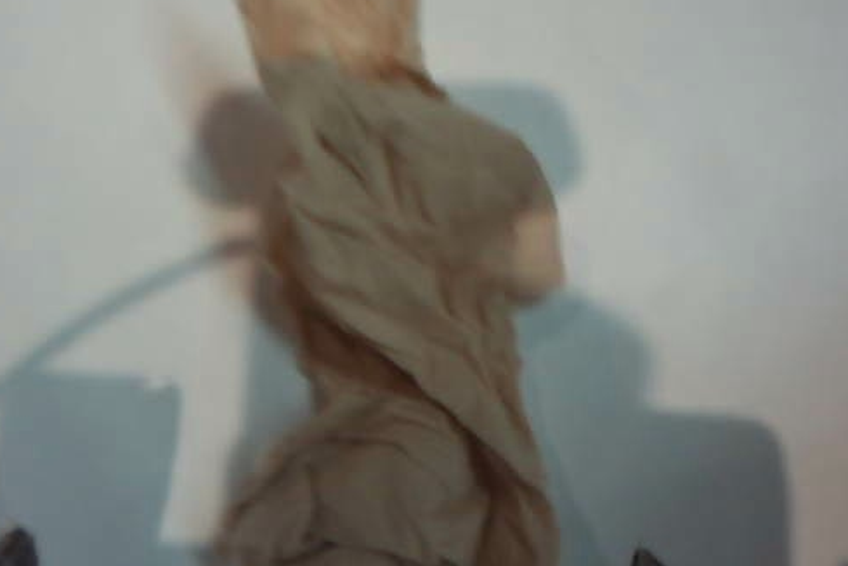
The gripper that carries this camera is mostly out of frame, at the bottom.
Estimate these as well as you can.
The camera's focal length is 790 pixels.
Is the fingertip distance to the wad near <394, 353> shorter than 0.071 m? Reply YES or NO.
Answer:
YES
